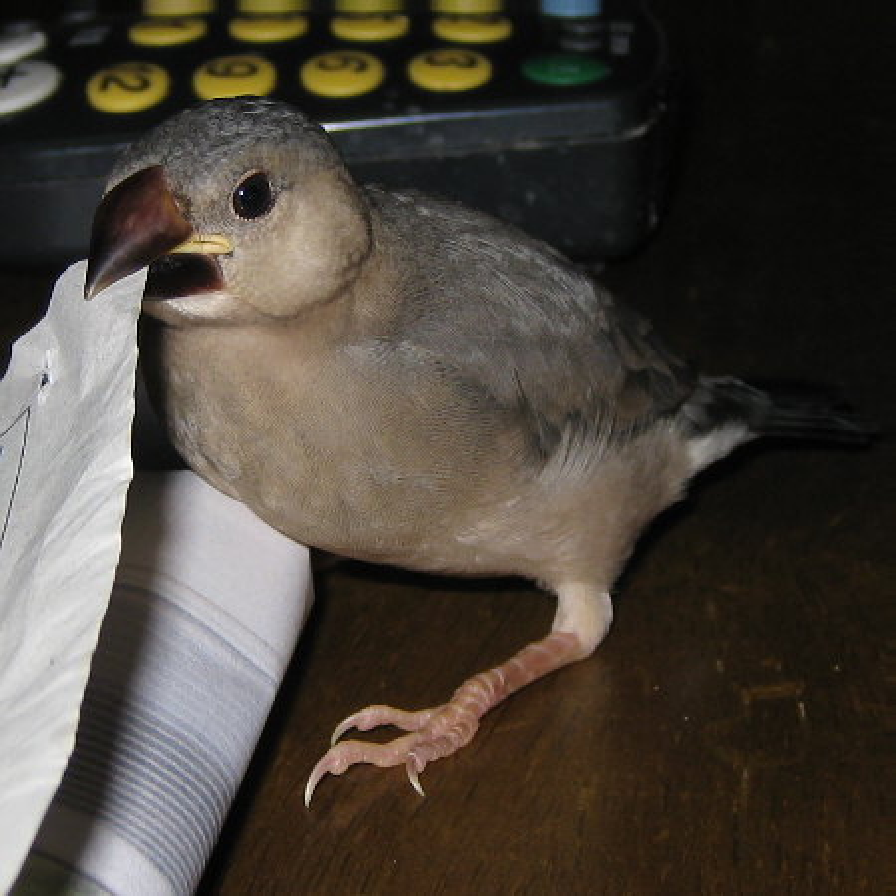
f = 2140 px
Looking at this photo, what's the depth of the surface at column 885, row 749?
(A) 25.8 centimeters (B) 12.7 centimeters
(A) 25.8 centimeters
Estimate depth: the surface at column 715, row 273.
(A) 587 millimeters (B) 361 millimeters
(B) 361 millimeters
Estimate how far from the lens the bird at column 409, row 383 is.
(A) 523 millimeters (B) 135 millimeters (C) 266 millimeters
(C) 266 millimeters
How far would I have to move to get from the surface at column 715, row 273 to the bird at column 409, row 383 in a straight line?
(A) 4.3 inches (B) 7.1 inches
(A) 4.3 inches
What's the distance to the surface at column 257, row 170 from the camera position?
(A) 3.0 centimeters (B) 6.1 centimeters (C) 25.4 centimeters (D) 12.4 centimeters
(C) 25.4 centimeters
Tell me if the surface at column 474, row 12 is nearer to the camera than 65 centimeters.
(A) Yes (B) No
(A) Yes
